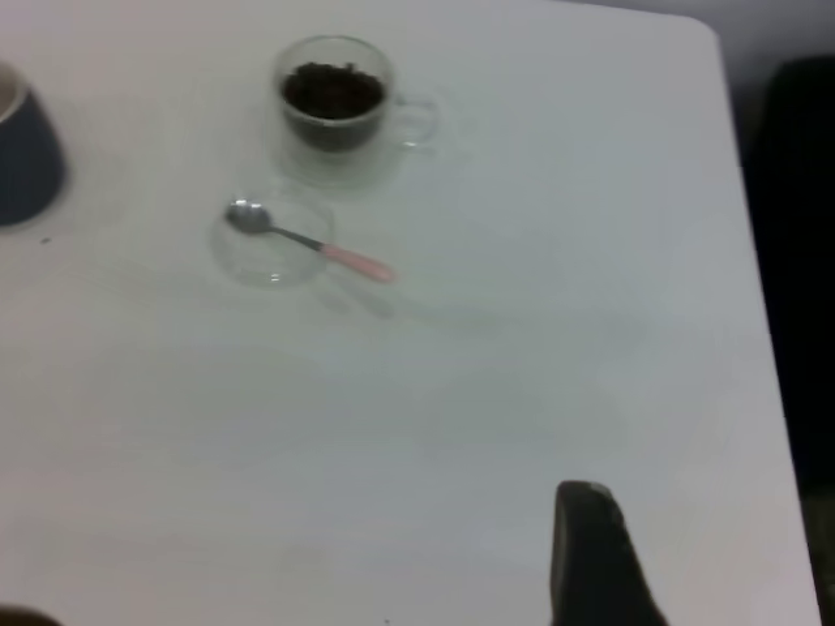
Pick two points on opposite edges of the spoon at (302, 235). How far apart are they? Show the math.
True span ≈ 12.4 cm
Edges: (227, 209), (390, 267)
Apparent span = √((390 − 227)² + (267 − 209)²) = 173 px
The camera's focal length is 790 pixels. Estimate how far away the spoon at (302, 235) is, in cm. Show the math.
Distance = focal length × true span / apparent span = 790 × 12.4 / 173 = 56.6 cm
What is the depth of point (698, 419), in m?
0.514
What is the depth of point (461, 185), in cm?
59.8
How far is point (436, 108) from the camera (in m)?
0.636
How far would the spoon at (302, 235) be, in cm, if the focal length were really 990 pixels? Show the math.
Distance = focal length × true span / apparent span = 990 × 12.4 / 173 = 71.0 cm
